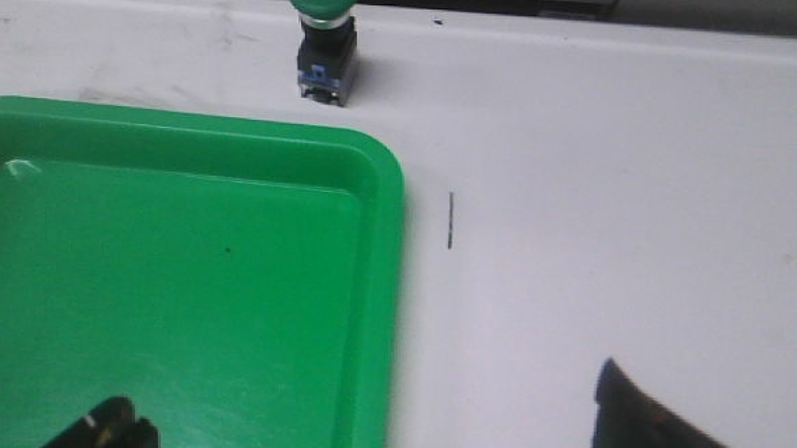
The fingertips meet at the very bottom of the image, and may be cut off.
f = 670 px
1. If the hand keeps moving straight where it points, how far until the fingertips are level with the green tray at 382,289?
Around 209mm.
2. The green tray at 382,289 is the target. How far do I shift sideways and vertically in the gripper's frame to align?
Right by 8mm, then down by 61mm.
